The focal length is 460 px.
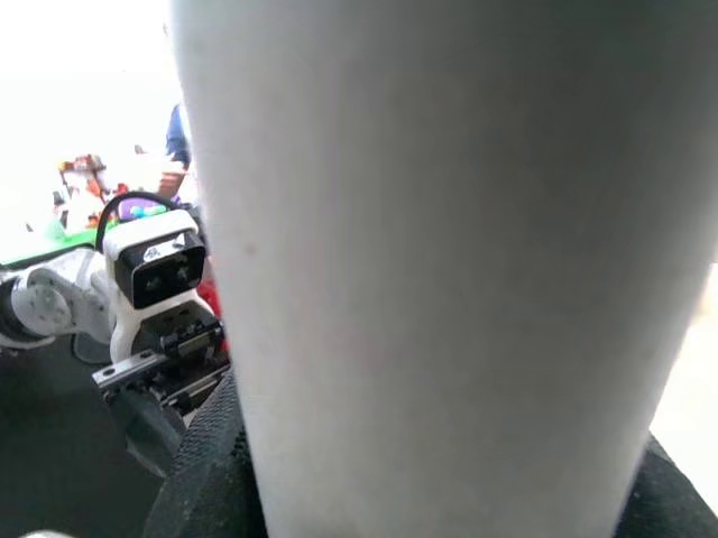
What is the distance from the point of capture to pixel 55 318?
335 mm

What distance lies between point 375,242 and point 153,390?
0.763 feet

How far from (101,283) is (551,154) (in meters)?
0.337

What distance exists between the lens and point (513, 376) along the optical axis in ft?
0.163

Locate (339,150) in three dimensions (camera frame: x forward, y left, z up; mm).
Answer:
(44, 2, 11)

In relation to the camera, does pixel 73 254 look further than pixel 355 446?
Yes

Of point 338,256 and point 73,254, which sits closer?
point 338,256

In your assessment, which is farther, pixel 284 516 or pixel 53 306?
pixel 53 306

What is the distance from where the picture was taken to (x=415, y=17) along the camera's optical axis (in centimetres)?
3.9

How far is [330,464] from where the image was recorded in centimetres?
5.9

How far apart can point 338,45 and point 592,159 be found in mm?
25

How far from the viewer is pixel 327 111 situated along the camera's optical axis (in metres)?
0.043

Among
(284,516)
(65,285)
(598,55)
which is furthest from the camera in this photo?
(65,285)

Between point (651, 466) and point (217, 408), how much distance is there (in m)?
0.066

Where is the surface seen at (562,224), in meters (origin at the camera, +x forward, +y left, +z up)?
(0.044, -0.019, 0.004)

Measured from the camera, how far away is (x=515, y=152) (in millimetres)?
41

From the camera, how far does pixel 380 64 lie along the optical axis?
0.133 feet

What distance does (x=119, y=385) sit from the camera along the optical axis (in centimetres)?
23.0

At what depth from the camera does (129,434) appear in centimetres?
22.6

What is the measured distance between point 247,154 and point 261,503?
0.163ft

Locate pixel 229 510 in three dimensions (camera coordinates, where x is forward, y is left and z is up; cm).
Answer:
(6.1, 1.8, -3.3)

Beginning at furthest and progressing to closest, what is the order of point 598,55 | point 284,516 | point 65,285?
1. point 65,285
2. point 284,516
3. point 598,55
